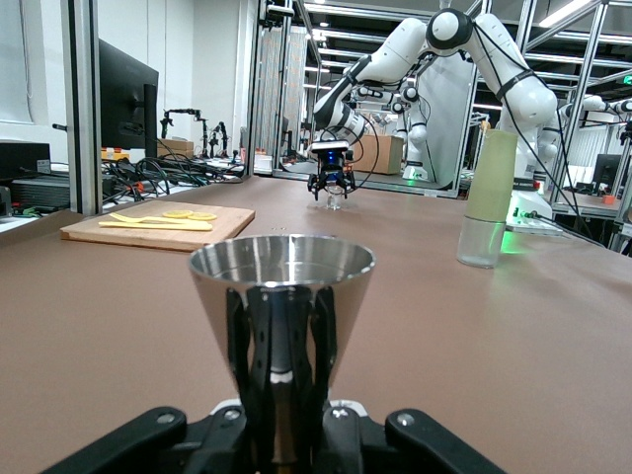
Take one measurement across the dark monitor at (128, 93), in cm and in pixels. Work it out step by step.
True size ≈ 31.4 cm
Endpoints: (128, 55), (128, 148)
Size in the image = 148 - 55 = 93 px
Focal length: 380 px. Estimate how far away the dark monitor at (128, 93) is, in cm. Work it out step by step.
Depth = focal length × true size / size in the image = 380 × 31.4 / 93 = 128.3 cm
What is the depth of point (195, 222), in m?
0.67
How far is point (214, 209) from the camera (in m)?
0.85
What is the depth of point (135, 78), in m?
1.36
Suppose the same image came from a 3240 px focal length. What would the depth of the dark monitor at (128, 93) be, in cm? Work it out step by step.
Depth = focal length × true size / size in the image = 3240 × 31.4 / 93 = 1093.9 cm
